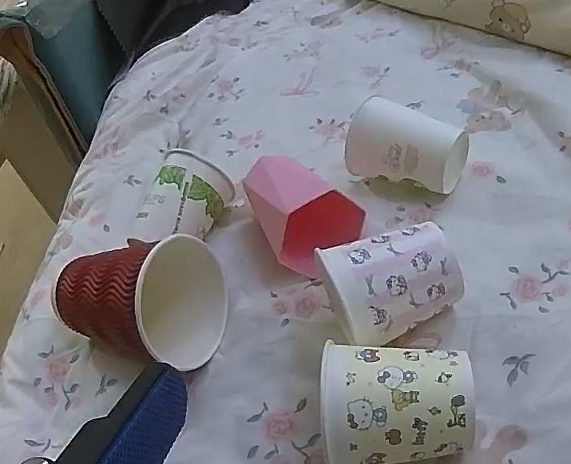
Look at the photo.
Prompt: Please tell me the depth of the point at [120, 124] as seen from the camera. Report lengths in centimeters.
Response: 58.0

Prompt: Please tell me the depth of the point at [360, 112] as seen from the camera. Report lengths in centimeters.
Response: 37.2

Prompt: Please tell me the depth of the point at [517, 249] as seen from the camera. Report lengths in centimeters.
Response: 30.9

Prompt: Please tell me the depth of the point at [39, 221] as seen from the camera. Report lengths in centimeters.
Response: 153.9

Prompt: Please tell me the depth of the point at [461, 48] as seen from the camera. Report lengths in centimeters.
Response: 51.0

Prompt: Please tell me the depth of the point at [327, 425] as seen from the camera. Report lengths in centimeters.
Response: 20.9

